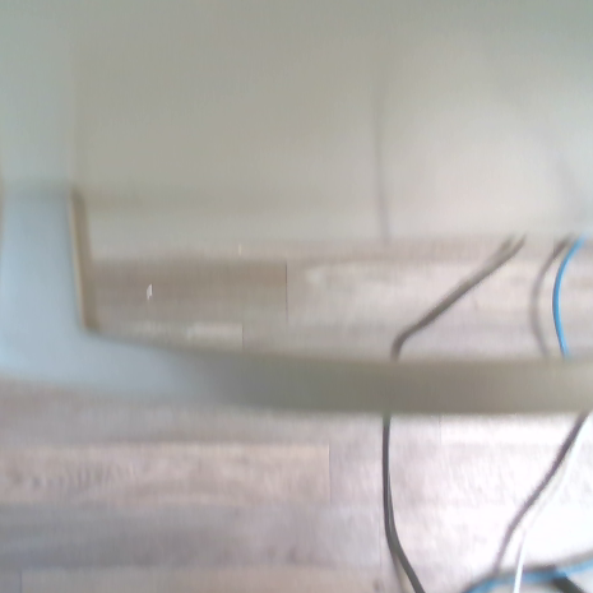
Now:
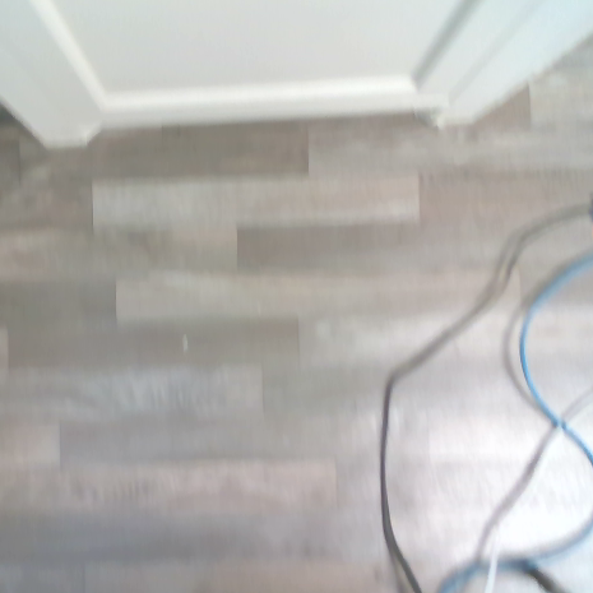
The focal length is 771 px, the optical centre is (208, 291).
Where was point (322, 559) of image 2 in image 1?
[310, 562]
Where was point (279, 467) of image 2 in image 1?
[261, 450]
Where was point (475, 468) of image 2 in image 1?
[496, 454]
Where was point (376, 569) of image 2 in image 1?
[377, 578]
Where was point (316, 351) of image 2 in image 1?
[308, 311]
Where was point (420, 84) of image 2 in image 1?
out of view
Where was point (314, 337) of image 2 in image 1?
[306, 294]
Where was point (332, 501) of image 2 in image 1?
[324, 492]
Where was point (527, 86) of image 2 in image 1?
out of view
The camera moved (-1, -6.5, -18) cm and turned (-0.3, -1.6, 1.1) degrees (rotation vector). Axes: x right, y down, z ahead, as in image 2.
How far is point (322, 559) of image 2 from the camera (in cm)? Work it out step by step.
Match in image 1: (310, 562)
Lens distortion: small
Without the rotation = (310, 562) rotated by (0.3, 1.6, -1.1) degrees = (337, 556)
Parallax in x = 337 - 322 = 15 px
Pixels from centre = 337 - 208 = 129 px
Depth = (focal length * move right - pixels from centre * move ahead) / parallax = (771 * (-1) - 129 * (-18)) / 15 = (-771 - (-2322)) / 15 = 1551 / 15 = 103.4 cm
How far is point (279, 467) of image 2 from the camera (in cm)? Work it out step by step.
Match in image 1: (261, 450)
Lens distortion: small
Without the rotation = (261, 450) rotated by (0.3, 1.6, -1.1) degrees = (286, 445)
Parallax in y = 445 - 467 = -22 px
Pixels from centre = 445 - 291 = 154 px
Depth = (focal length * move down - pixels from centre * move ahead) / parallax = (771 * (-6.5) - 154 * (-18)) / (-22) = (-5011.5 - (-2772)) / (-22) = -2239.5 / (-22) = 101.8 cm
